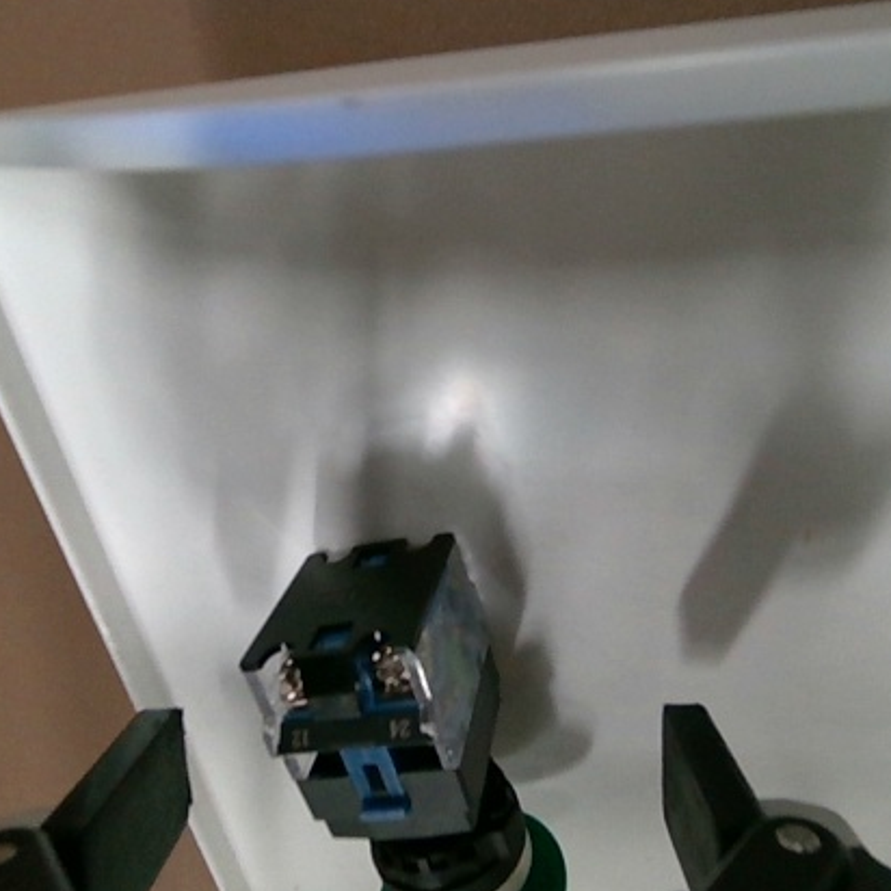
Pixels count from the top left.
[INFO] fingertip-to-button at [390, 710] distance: 3.8 cm
